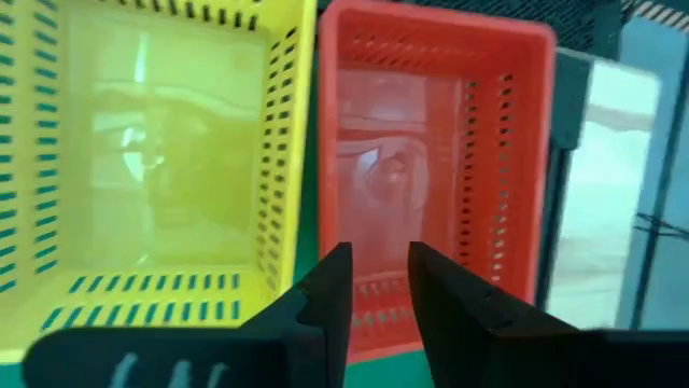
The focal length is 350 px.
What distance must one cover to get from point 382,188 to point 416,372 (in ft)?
0.462

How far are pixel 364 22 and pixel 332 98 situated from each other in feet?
0.121

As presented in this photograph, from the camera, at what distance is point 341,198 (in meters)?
0.208

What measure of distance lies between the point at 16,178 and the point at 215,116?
82 mm

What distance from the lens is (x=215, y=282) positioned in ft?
0.577

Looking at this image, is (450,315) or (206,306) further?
(206,306)

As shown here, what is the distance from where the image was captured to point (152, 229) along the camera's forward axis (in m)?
0.178

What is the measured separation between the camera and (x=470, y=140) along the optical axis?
22.3cm

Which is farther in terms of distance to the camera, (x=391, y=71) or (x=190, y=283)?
(x=391, y=71)

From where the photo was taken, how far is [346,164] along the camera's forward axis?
206 mm

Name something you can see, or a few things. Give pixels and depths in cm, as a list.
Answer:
- red basket [437,162]: 22.6 cm

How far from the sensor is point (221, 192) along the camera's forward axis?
18.6 centimetres

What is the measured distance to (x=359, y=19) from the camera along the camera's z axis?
0.145 m

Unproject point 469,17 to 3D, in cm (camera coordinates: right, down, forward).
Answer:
(5.6, -8.1, 15.7)

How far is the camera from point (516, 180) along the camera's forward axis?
0.197 meters

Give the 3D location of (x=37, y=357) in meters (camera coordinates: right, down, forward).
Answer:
(-0.032, 0.017, 0.036)

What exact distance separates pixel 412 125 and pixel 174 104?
0.437ft

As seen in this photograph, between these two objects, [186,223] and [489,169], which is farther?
[489,169]
